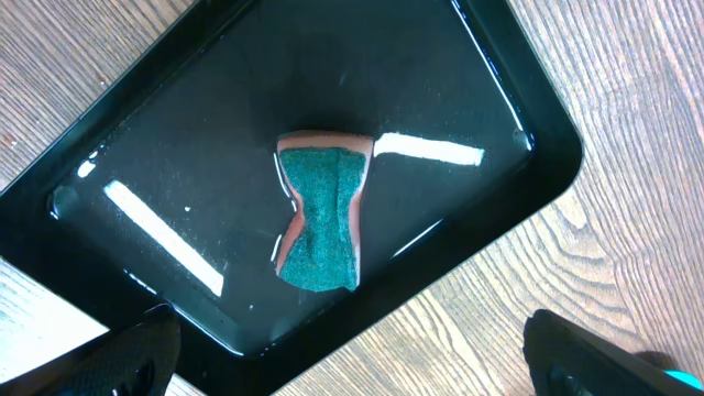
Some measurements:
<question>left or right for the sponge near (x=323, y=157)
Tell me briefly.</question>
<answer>With respect to the fingers, the sponge near (x=323, y=157) is located on the left.</answer>
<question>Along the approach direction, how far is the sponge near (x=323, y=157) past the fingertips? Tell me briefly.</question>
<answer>The axial distance from the jaws to the sponge near (x=323, y=157) is 10.4 centimeters.</answer>
